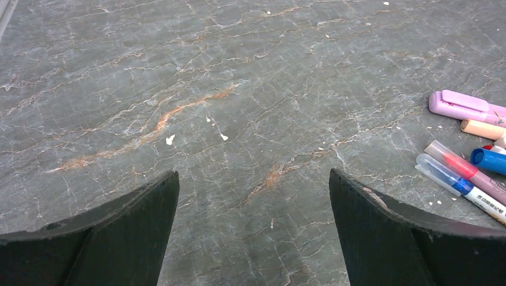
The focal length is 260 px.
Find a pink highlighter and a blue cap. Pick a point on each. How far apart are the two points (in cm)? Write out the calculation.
Pink highlighter: pixel (459, 106), depth ≈ 23.5 cm
Blue cap: pixel (488, 159), depth ≈ 19.8 cm
Difference in the image plane ≈ 4.8 cm
Depth difference = 23.5 − 19.8 = 3.7 cm
Straight-line distance = √(difference in the image plane² + depth difference²) = √(4.8² + 3.7²) = 6.1 cm
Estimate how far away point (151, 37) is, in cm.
29.1
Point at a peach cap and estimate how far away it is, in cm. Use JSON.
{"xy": [482, 128], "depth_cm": 23.1}
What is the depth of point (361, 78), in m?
0.27
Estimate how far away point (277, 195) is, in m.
0.20
